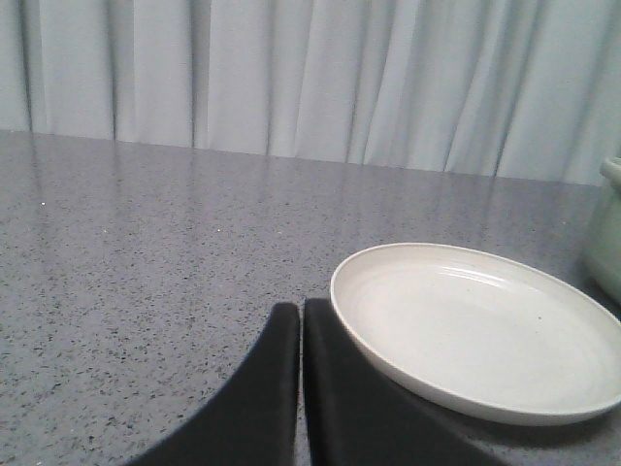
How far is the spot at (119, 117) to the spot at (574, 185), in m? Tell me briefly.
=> Just about 0.729 m.
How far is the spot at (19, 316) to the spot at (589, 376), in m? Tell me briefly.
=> Just about 0.366 m.
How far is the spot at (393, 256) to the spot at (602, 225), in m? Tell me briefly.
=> Just about 0.168 m.
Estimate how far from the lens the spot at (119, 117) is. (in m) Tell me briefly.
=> Roughly 0.764 m from the viewpoint.
